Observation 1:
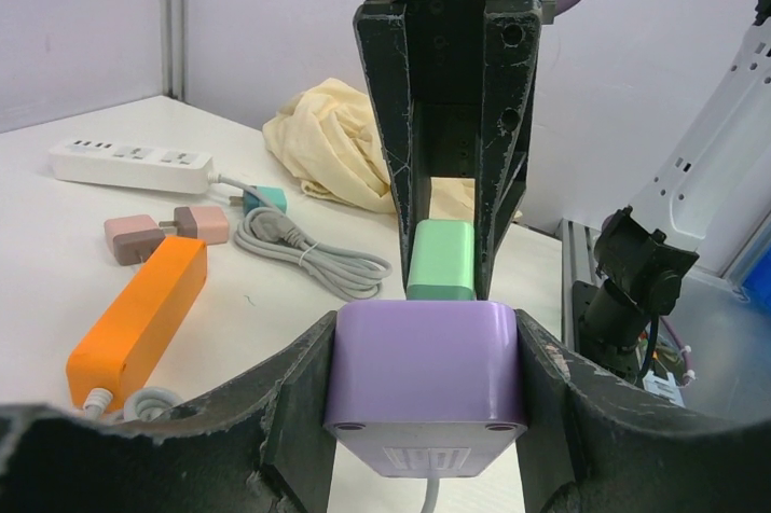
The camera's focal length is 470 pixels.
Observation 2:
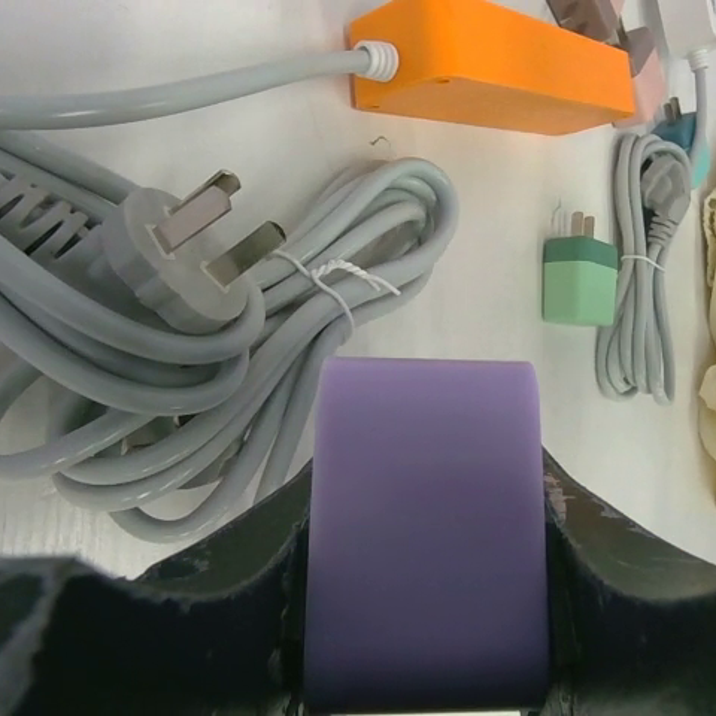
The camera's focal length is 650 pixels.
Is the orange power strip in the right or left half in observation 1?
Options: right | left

left

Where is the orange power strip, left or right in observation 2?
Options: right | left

right

